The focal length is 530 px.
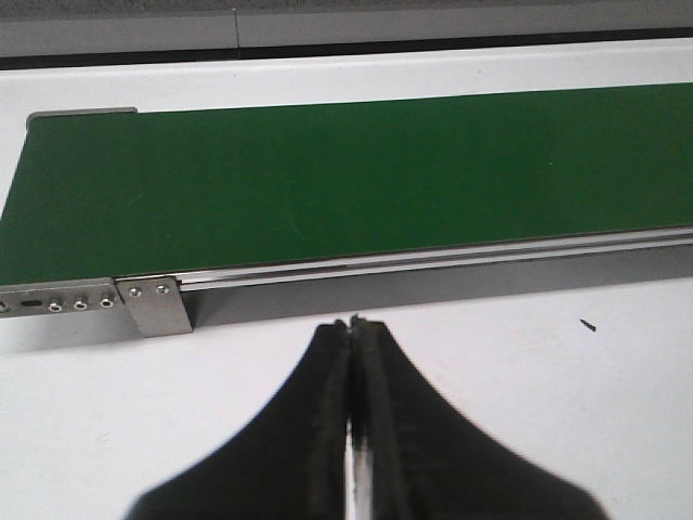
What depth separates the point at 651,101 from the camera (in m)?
0.451

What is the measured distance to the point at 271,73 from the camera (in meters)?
0.563

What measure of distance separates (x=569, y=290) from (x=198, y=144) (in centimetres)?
30.4

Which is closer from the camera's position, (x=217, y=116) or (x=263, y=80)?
(x=217, y=116)

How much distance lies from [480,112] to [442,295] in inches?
5.95

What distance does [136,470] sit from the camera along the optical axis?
318mm

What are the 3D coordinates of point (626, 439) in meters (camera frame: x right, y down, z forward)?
(0.181, 0.132, 0.348)

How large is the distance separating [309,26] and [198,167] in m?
0.266

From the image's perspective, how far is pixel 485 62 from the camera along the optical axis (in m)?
0.597

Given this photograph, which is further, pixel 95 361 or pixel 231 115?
pixel 231 115

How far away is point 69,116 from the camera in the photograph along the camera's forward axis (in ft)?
1.315

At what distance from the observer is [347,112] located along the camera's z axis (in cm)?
42.2

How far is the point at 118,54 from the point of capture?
561 mm

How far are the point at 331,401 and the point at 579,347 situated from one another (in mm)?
351

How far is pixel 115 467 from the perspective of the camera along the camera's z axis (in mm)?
319

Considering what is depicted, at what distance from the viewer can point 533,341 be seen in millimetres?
388

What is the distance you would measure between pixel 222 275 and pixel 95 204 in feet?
0.332

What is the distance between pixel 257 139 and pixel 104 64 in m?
0.265

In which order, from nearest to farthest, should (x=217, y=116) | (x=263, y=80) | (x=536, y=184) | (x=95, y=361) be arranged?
(x=95, y=361) < (x=536, y=184) < (x=217, y=116) < (x=263, y=80)

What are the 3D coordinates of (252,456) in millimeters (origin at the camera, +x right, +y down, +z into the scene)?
(-12, 28, 67)

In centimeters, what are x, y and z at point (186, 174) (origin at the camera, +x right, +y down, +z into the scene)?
(-11.2, -4.3, 37.3)

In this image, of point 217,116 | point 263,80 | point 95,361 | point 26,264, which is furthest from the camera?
point 263,80
